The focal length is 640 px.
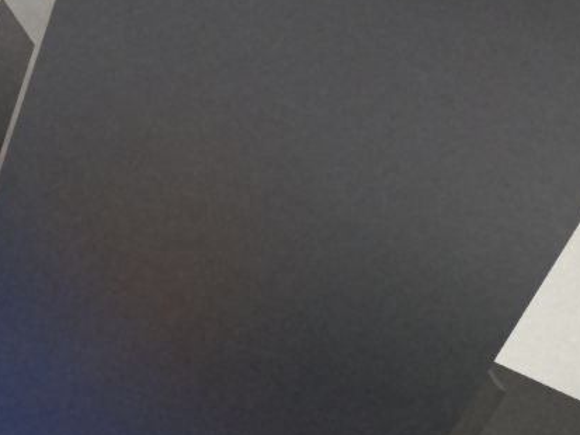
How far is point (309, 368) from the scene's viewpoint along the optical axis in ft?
0.885

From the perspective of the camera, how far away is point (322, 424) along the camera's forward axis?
0.284 m

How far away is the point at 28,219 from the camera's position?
0.198m

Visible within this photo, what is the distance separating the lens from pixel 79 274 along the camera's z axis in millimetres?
212

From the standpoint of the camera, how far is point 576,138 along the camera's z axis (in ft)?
0.932

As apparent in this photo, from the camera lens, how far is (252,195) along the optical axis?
0.230 metres

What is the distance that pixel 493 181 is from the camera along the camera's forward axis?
27.4cm

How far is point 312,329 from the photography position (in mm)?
263

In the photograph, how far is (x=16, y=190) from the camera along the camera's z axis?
0.634 ft
